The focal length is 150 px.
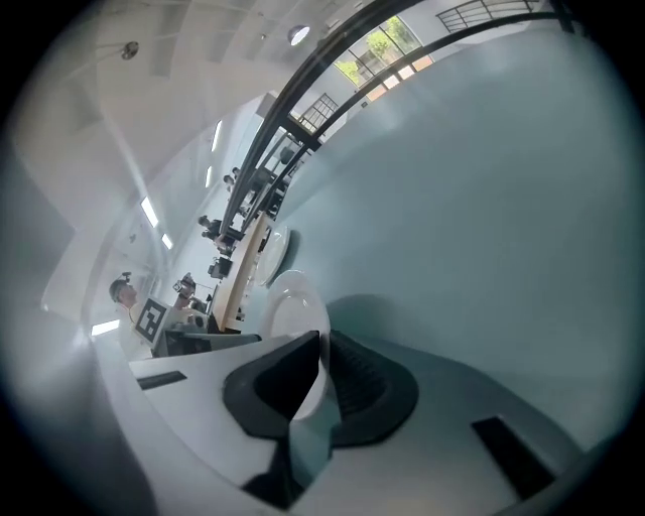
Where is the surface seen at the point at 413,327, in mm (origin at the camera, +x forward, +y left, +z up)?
(89, -60, -48)

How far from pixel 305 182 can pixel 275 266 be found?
27.1 centimetres

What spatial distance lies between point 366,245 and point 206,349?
0.750 ft

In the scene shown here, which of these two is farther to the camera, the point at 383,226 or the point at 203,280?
the point at 203,280

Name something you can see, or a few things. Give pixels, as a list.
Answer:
- plate (292, 302)

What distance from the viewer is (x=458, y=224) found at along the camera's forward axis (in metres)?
0.089

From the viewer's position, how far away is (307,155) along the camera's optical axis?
3146mm

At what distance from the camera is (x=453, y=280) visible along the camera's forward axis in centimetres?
8.1

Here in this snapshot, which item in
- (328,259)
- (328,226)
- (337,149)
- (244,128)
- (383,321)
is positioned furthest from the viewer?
(244,128)

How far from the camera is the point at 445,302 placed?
0.260 ft

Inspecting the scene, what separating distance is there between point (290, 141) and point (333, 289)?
3.917 meters

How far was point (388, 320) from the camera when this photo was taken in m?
0.105

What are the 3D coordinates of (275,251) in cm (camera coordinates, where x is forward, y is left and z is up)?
(34.4, 11.4, 1.2)

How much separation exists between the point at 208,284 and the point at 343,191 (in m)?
6.510

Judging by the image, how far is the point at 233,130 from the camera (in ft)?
11.699

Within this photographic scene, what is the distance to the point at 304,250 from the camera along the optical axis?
0.249 meters

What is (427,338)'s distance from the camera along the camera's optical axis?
79 millimetres

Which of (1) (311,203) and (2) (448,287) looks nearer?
(2) (448,287)
